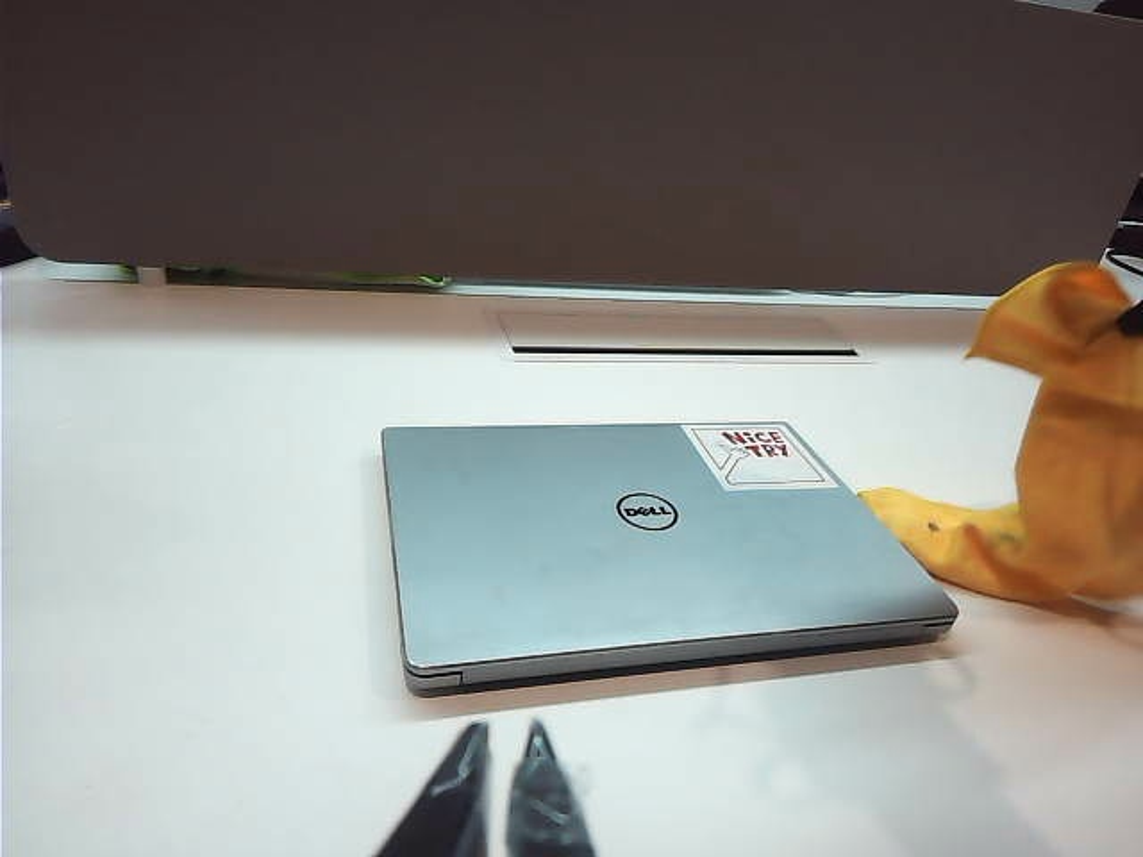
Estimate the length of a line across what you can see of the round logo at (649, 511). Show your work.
True span ≈ 4.1 cm
Edges: (617, 511), (677, 511)
Apparent span = 677 - 617 = 60 px
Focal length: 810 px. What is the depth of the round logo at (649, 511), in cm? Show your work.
Depth = focal length × true span / apparent span = 810 × 4.1 / 60 = 55.3 cm
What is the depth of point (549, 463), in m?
0.559
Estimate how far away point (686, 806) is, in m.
0.369
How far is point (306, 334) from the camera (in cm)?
71.9
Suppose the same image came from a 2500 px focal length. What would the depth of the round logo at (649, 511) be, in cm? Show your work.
Depth = focal length × true span / apparent span = 2500 × 4.1 / 60 = 170.8 cm
